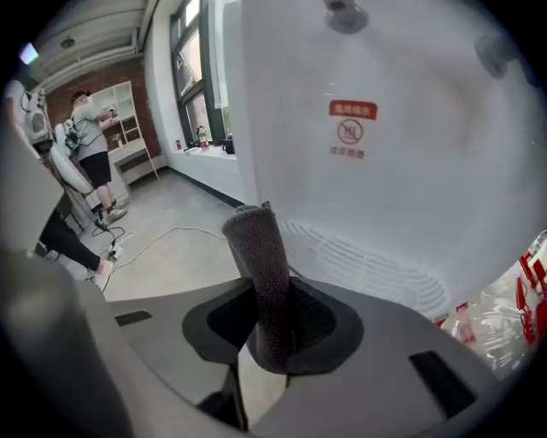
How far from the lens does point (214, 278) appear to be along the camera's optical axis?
0.568m

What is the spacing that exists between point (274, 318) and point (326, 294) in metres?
0.048

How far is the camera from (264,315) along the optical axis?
88 mm

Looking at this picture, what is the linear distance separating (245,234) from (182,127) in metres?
2.321

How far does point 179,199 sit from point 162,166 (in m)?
1.870

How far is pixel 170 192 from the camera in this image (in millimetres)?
1308

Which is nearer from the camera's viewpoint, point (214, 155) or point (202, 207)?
point (214, 155)

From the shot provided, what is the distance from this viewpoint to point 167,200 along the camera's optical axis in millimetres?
1179

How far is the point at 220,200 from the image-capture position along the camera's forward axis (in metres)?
1.082

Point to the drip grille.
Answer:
(367, 261)

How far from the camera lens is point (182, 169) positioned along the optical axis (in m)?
1.500

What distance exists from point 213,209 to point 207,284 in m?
0.621

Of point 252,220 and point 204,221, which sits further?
point 204,221

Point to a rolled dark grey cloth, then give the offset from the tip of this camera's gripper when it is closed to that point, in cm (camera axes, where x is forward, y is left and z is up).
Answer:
(256, 249), offset (-1.4, 0.5, 2.9)

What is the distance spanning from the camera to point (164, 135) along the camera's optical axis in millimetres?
1405

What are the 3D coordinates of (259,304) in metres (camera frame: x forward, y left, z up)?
(0.090, 0.011, -0.069)

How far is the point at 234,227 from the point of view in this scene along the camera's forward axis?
3.80 inches

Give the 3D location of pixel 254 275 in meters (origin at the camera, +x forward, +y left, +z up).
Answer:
(0.090, 0.014, -0.043)

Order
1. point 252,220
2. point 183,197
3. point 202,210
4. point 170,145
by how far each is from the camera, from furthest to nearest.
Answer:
point 170,145 → point 183,197 → point 202,210 → point 252,220
